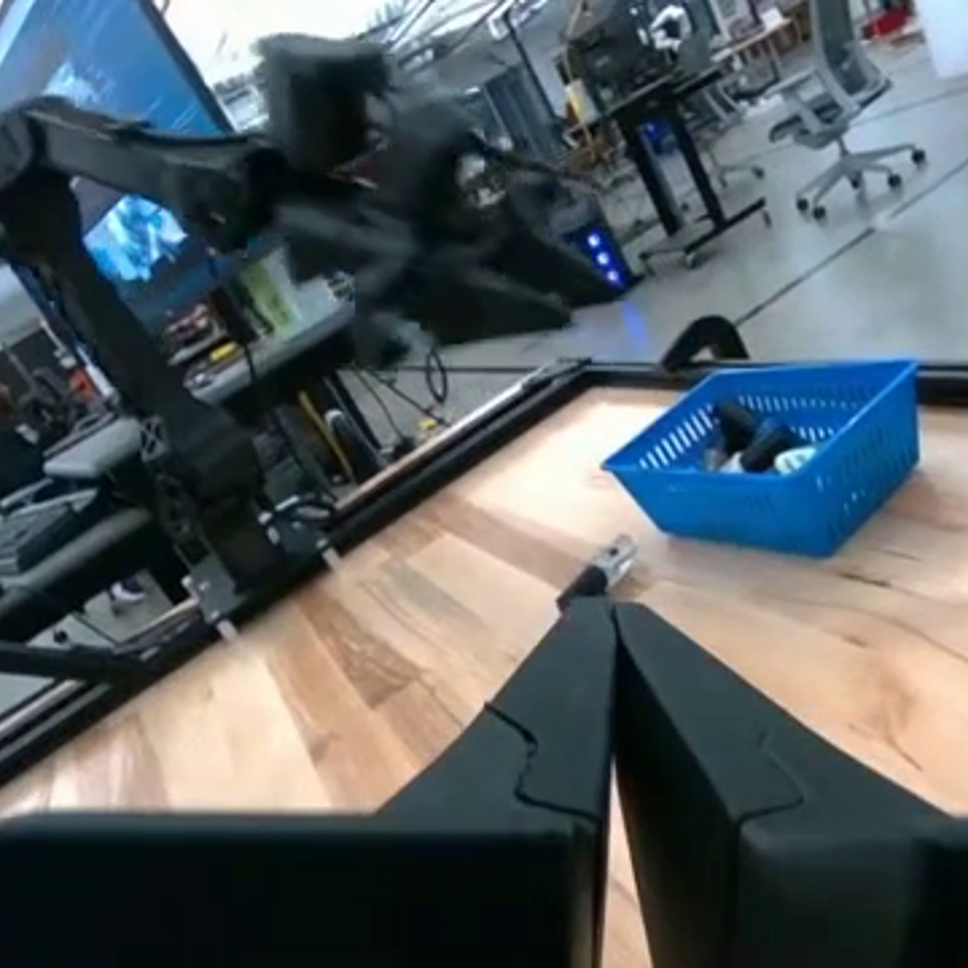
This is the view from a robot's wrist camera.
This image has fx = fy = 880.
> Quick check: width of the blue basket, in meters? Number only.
0.167
